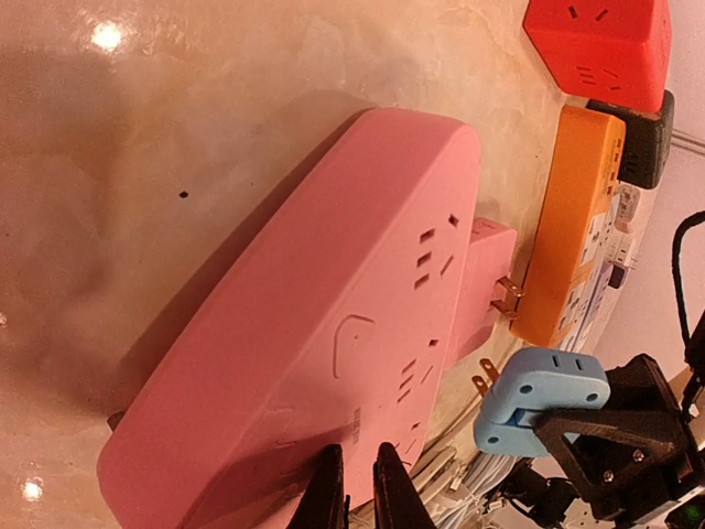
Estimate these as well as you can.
Checking: how far is the point at (x=384, y=217) from my camera right now? A rough figure will do.

8 centimetres

Of the two, the point at (x=669, y=449) and the point at (x=246, y=444), which one is farther back?

the point at (x=669, y=449)

Say the depth of the point at (x=98, y=344). A rough figure will do.

8 centimetres

How far is the point at (x=384, y=217) from the point at (x=246, y=444)? A rough figure will do.

5 centimetres

Depth of the point at (x=193, y=67) from the viewer? A rough figure will do.

7 centimetres

How far from the camera would you say the point at (x=590, y=225) is? A rough figure will do.

20 centimetres

Less than 20 centimetres from the camera: is that where the point at (x=214, y=23) is? Return a boolean.

true

I'm wondering how far the point at (x=669, y=449) is from the point at (x=214, y=23). A rough figure will do.

24 centimetres

